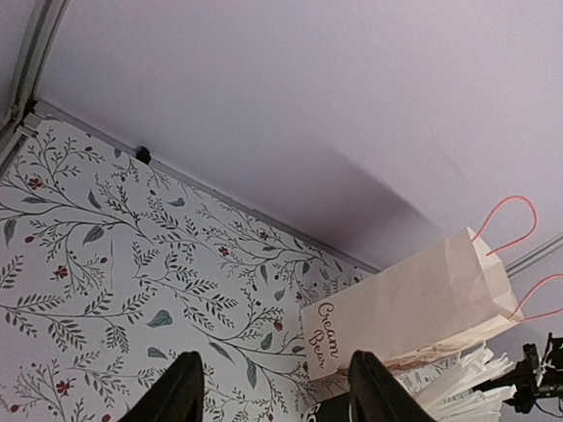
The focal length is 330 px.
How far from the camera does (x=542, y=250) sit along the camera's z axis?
0.782 metres

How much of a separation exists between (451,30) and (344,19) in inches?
5.64

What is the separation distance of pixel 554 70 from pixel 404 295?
1.399 feet

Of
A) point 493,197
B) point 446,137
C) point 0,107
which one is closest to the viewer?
point 0,107

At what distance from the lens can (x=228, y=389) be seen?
1.117ft

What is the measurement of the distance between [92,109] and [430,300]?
0.489m

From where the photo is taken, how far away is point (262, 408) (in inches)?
13.91

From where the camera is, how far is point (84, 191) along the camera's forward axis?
343 mm

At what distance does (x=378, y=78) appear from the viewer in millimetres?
392

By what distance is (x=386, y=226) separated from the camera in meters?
0.631

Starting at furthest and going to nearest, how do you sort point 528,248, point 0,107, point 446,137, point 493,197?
point 528,248 > point 493,197 > point 446,137 > point 0,107

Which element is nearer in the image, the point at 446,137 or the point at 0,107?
the point at 0,107

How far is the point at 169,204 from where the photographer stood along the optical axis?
427 millimetres

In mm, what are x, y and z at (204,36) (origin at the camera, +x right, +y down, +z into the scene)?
(-87, -197, 336)

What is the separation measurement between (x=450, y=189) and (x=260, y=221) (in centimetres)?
35.1

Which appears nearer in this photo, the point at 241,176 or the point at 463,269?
the point at 463,269

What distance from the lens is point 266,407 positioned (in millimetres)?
357

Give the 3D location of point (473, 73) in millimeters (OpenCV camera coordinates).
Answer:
(268, -188, 385)

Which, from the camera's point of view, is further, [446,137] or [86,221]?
[446,137]

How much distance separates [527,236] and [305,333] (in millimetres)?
681

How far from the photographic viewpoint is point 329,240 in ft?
2.126

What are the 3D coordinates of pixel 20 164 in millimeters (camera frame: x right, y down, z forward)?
(-293, -49, 292)

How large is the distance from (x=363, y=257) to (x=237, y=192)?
0.333m
